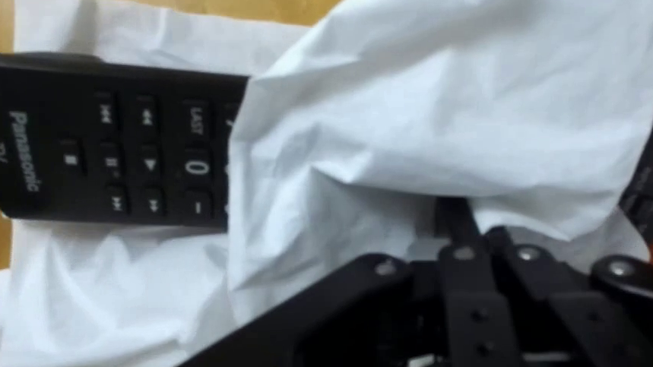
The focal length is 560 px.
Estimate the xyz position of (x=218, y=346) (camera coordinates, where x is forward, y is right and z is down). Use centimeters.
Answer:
(9.8, -1.8, 2.8)

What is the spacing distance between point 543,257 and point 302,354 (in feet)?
0.200

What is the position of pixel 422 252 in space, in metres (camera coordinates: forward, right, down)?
(0.163, 0.028, 0.020)

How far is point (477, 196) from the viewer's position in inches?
5.84

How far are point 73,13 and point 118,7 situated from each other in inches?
0.51

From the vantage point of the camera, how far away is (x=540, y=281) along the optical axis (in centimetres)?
11.3

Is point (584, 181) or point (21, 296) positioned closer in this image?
point (584, 181)

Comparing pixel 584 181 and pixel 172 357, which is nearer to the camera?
pixel 584 181

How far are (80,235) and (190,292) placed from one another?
3.9cm

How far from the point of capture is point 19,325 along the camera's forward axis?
165 millimetres

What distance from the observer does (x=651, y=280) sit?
112 mm

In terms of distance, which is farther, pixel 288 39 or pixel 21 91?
pixel 288 39

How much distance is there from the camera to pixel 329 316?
103mm

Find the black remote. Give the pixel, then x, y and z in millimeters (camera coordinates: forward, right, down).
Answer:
[97,145], at (153, -61, -10)

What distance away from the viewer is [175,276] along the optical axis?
17.5cm

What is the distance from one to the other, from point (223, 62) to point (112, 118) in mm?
43

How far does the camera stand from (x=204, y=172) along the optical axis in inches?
6.23

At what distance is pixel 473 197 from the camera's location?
0.154 m
